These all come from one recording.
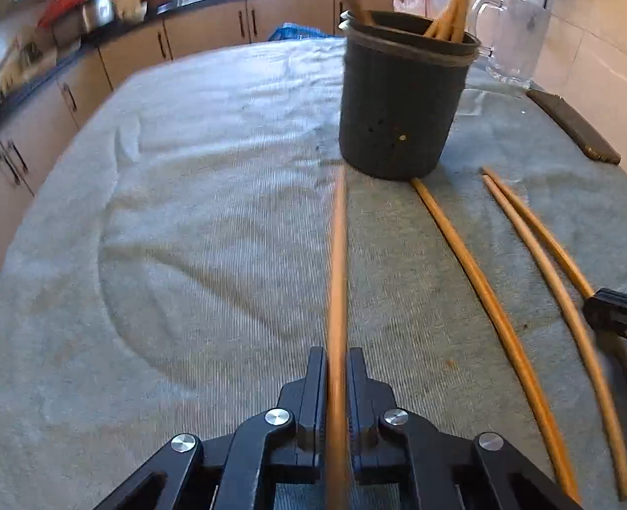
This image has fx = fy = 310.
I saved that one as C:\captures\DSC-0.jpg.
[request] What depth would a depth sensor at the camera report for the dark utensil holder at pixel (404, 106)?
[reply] 150 mm
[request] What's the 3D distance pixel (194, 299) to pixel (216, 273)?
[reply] 18 mm
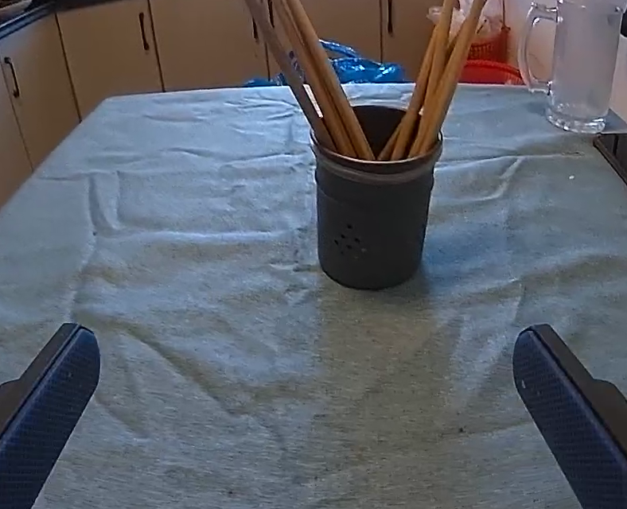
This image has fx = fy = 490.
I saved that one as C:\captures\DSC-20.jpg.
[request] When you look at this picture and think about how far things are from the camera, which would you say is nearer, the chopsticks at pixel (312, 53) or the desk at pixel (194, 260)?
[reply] the chopsticks
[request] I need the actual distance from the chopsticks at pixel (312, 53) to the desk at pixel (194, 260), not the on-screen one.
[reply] 173 mm
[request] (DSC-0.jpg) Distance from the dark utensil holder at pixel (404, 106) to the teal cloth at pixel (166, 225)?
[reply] 158 mm
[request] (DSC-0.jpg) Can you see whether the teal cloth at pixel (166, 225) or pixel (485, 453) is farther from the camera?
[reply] the teal cloth at pixel (166, 225)
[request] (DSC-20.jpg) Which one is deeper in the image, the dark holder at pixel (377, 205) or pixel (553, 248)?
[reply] pixel (553, 248)
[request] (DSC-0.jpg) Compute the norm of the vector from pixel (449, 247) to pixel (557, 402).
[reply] 106 mm
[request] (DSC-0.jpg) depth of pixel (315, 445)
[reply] 69 mm
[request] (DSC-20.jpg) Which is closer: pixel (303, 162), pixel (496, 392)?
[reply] pixel (496, 392)
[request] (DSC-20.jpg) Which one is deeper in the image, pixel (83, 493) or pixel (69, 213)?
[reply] pixel (69, 213)
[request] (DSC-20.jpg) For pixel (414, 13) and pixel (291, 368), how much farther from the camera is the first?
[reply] 1077 mm
